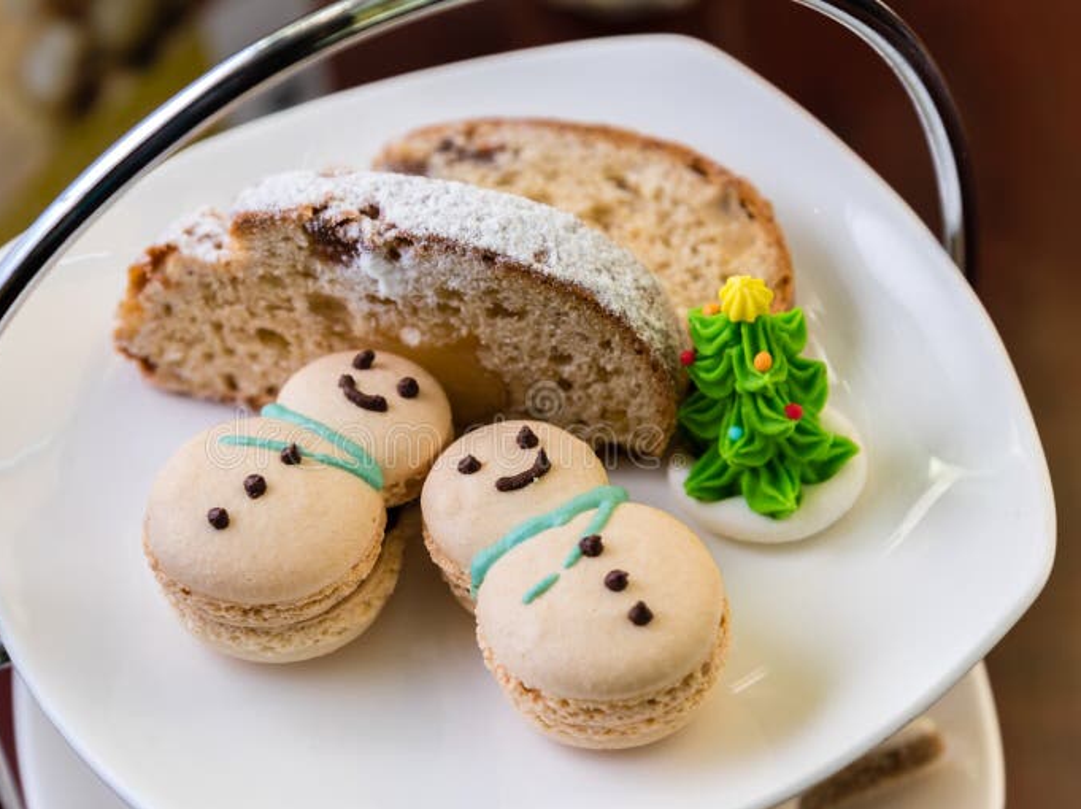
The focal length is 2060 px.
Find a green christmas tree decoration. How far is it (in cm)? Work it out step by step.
Location: (757, 403)
Edge pixels: (735, 276), (777, 517)
Size in pixels = sqrt((777 - 735)**2 + (517 - 276)**2) = 245 px
True size ~ 4.1 cm
Distance = focal length * true size / size in pixels = 2060 * 4.1 / 245 = 34.5 cm
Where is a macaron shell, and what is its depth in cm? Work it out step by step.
Location: (597, 614)
Edge pixels: (480, 633), (721, 586)
Size in pixels = sqrt((721 - 480)**2 + (633 - 586)**2) = 246 px
True size ~ 3.7 cm
Distance = focal length * true size / size in pixels = 2060 * 3.7 / 246 = 31.0 cm
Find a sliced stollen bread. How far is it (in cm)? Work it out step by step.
Location: (411, 302)
Edge pixels: (130, 268), (678, 335)
Size in pixels = sqrt((678 - 130)**2 + (335 - 268)**2) = 552 px
True size ~ 9.4 cm
Distance = focal length * true size / size in pixels = 2060 * 9.4 / 552 = 35.1 cm
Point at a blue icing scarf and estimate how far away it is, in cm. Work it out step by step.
Location: (324, 432)
Edge pixels: (224, 435), (383, 471)
Size in pixels = sqrt((383 - 224)**2 + (471 - 435)**2) = 163 px
True size ~ 2.6 cm
Distance = focal length * true size / size in pixels = 2060 * 2.6 / 163 = 32.9 cm
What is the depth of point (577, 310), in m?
0.343
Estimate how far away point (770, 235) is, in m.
0.379
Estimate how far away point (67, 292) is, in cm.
38.5
